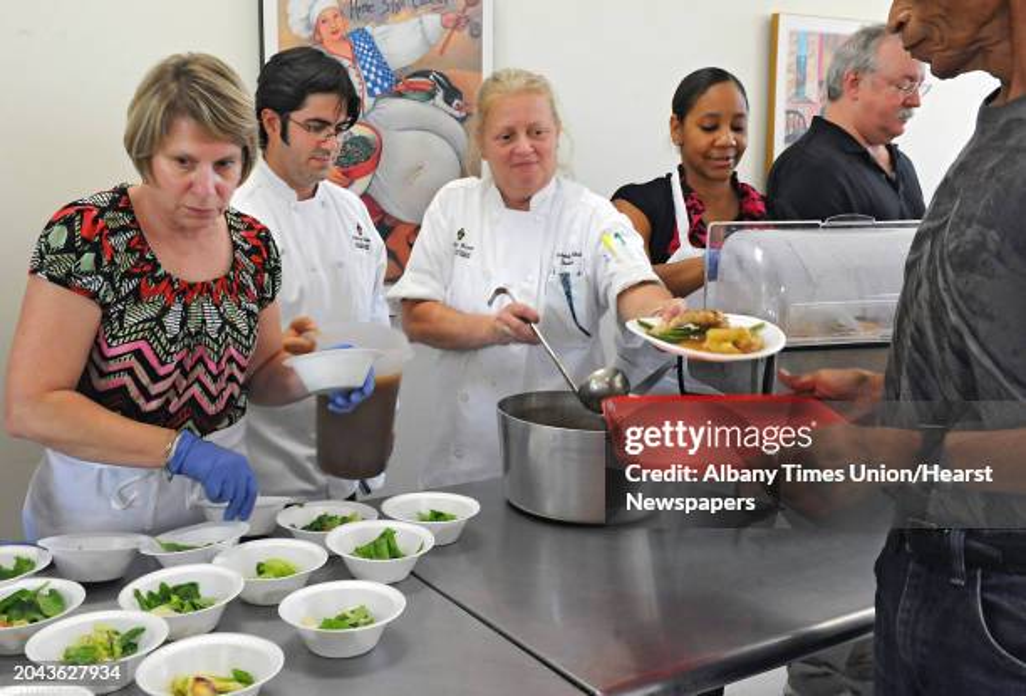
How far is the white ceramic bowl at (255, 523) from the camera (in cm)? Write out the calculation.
Edge pixels: (200, 507), (295, 501)
Actual size: about 15.3 cm
Size in pixels = sqrt((295 - 200)^2 + (507 - 501)^2) = 95 px
Focal length: about 890 px
Depth = focal length * actual size / size in pixels = 890 * 15.3 / 95 = 143.3 cm
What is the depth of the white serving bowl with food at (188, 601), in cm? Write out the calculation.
Edge pixels: (120, 606), (242, 577)
Actual size: about 15.8 cm
Size in pixels = sqrt((242 - 120)^2 + (606 - 577)^2) = 125 px
Depth = focal length * actual size / size in pixels = 890 * 15.8 / 125 = 112.5 cm
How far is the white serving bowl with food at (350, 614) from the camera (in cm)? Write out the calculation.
Edge pixels: (277, 609), (405, 609)
Actual size: about 15.7 cm
Size in pixels = 405 - 277 = 128 px
Depth = focal length * actual size / size in pixels = 890 * 15.7 / 128 = 109.2 cm
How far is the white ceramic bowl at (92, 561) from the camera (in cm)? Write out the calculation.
Edge pixels: (37, 542), (147, 537)
Actual size: about 14.9 cm
Size in pixels = sqrt((147 - 37)^2 + (542 - 537)^2) = 110 px
Depth = focal length * actual size / size in pixels = 890 * 14.9 / 110 = 120.6 cm
